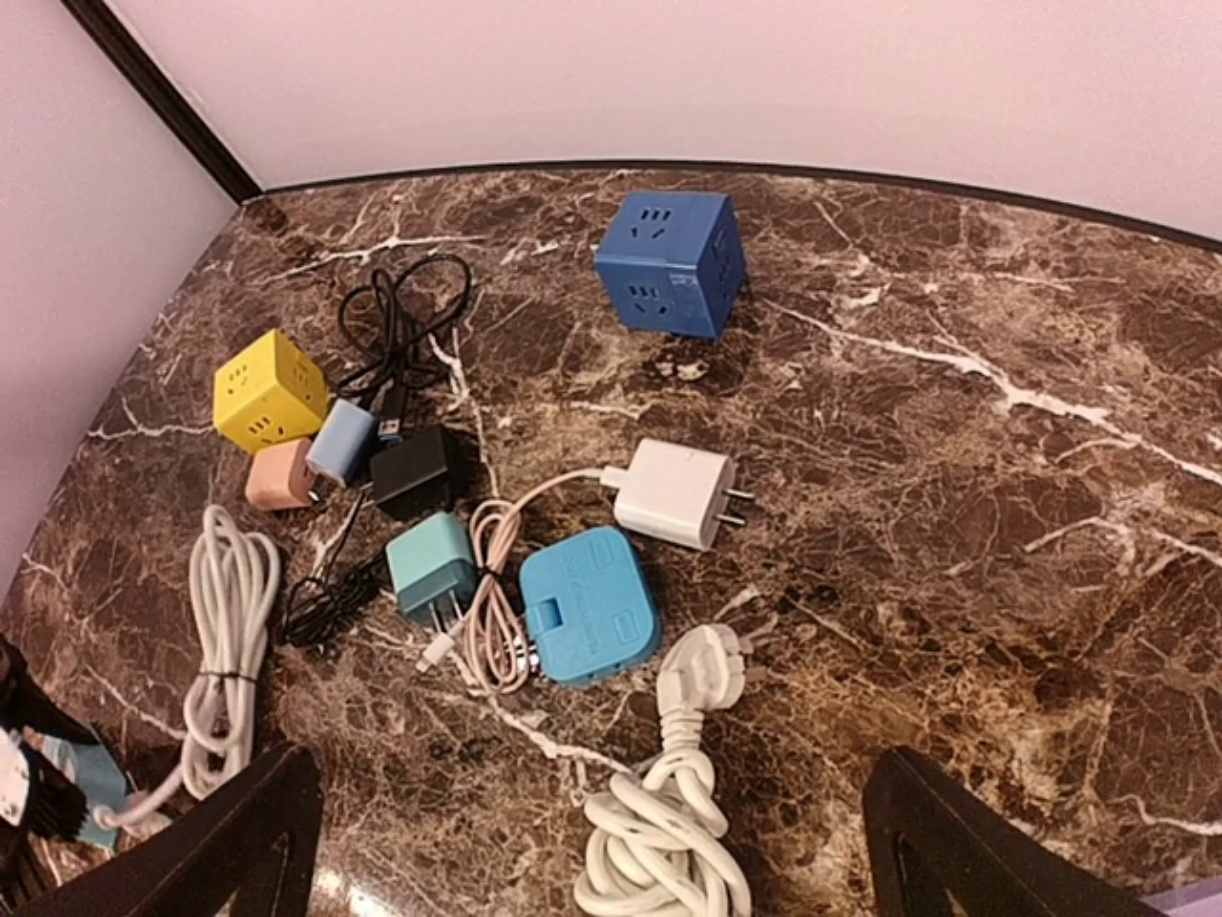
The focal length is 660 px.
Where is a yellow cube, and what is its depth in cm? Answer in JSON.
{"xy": [270, 392], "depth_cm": 38.2}
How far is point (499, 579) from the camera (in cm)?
30.4
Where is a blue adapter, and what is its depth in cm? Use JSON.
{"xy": [592, 616], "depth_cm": 28.2}
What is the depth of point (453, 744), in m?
0.29
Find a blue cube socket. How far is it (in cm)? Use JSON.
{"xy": [669, 258], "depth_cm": 31.1}
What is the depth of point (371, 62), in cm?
48.4
